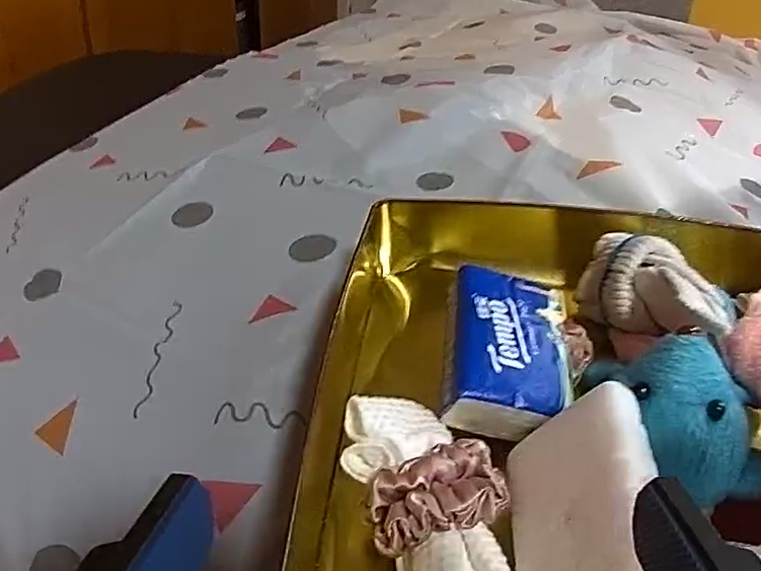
Operator: Where would the blue Tempo tissue pack land, bottom or top, once the image is given a quarter-turn clockwise?
Robot: Bottom.
Operator: After mirroring the image horizontally, which of the two has the larger x coordinate, the blue Tempo tissue pack or the blue plush toy?
Robot: The blue Tempo tissue pack.
Operator: Suppose the blue plush toy is moved to where the white sponge now sits. Which way does it go in the image, left or right?
Robot: Left.
Operator: A scan reads the image's pixels row by row starting from the top. Which does it reach first, the white sponge or the blue Tempo tissue pack?
Robot: The blue Tempo tissue pack.
Operator: Does a band rising from the image's bottom edge touch the blue plush toy before it touches the white sponge?
Robot: No.
Operator: The white sponge would fall on which page of a book spread, left or right, if the image is printed as-is?
Robot: Right.
